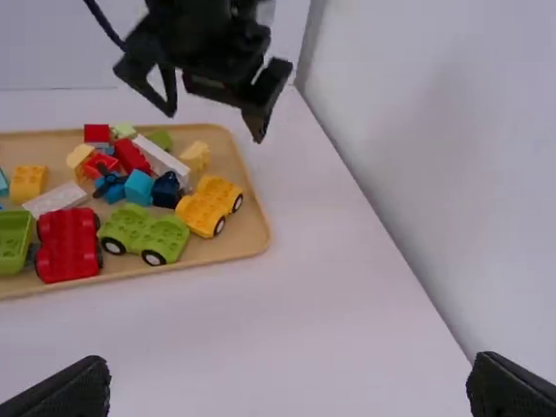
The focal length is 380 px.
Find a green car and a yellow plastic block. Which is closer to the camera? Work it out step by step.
Green car: at (130, 231), depth ≈ 43.7 cm
Yellow plastic block: at (196, 157), depth ≈ 53.5 cm
Compare the depths: 43.7 < 53.5
Closer to the camera: green car
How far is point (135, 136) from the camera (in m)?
0.537
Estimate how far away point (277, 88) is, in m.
0.308
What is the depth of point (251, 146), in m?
0.625
